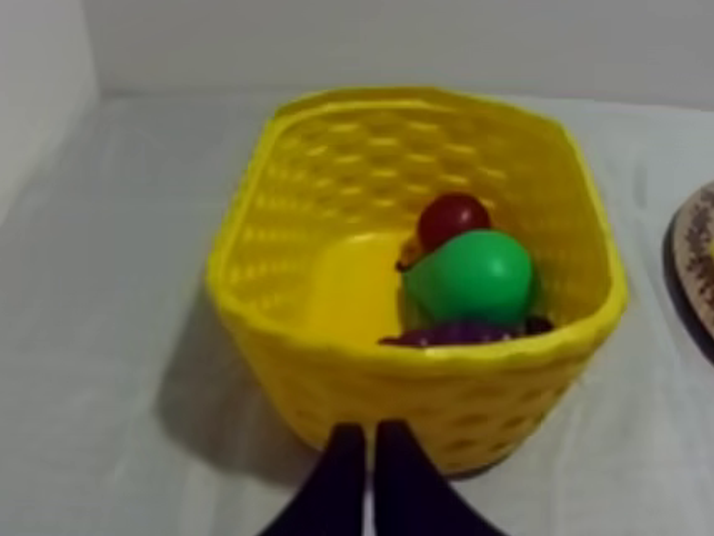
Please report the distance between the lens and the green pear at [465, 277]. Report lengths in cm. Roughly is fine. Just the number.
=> 34
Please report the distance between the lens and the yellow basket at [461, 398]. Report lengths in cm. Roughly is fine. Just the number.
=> 24
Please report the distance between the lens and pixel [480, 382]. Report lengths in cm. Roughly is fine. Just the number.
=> 24
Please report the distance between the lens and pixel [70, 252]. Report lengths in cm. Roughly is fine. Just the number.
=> 46
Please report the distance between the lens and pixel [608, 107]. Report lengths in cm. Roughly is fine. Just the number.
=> 62
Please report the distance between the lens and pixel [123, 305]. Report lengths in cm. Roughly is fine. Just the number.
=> 41
